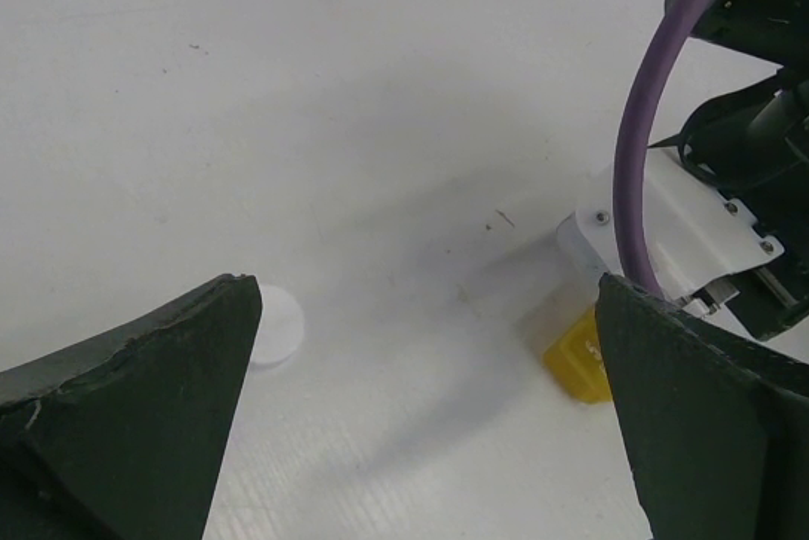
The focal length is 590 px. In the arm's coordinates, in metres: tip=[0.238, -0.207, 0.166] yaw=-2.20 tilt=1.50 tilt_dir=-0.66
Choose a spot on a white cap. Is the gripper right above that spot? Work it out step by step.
White cap: at (277, 323)
Going straight down, the gripper lands at: (301, 431)
Gap right in the picture ≈ -0.018 m
Gap up in the picture ≈ 0.047 m
Picture right, in the arm's axes = (cos(yaw), sin(yaw)) = (cos(-2.20), sin(-2.20)) = (-0.589, -0.808)
Picture up, in the arm's axes = (-sin(yaw), cos(yaw)) = (0.808, -0.589)
Move = gap right · picture right + gap up · picture up = -0.018 · (-0.589, -0.808) + 0.047 · (0.808, -0.589) = (0.049, -0.013) m
New position = tip + move = (0.238, -0.207) + (0.049, -0.013) = (0.287, -0.220) m
Length of the move = √(0.049² + (-0.013)²) = 0.051 m
Lined up (within 0.02 m)? 0.051 ≥ 0.02, so no
